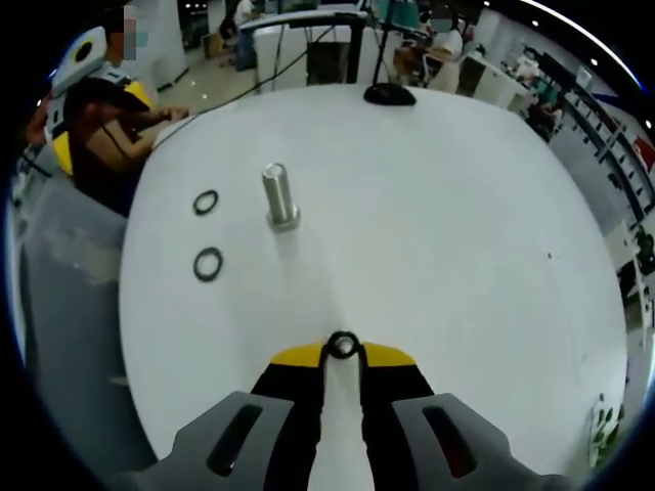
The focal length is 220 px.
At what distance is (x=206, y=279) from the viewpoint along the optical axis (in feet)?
0.580

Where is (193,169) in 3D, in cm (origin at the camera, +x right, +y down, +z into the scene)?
(-19.5, -11.2, 24.0)

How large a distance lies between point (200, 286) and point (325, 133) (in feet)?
0.830

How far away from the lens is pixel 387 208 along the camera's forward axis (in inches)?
8.79

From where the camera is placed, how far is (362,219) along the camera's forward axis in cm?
21.5

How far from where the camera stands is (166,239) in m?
0.193

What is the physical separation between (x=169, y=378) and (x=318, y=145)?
32.0 cm

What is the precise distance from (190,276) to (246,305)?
6.8 centimetres

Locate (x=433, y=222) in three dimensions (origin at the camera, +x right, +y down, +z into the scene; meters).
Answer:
(0.108, -0.030, 0.220)

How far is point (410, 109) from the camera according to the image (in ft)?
1.112

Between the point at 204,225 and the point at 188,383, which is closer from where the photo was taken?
the point at 188,383

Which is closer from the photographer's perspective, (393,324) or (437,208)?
(393,324)

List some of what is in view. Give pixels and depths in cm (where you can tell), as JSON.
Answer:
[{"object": "small bolt", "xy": [344, 346]}, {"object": "large bolt", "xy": [276, 199], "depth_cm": 17.2}]

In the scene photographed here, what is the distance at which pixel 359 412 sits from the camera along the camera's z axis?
0.137 meters

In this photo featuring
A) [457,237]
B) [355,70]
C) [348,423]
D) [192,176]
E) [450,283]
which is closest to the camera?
[348,423]

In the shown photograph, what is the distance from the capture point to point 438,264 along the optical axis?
0.649 feet

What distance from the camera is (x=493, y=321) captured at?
173mm

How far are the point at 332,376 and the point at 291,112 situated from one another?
1.215 ft
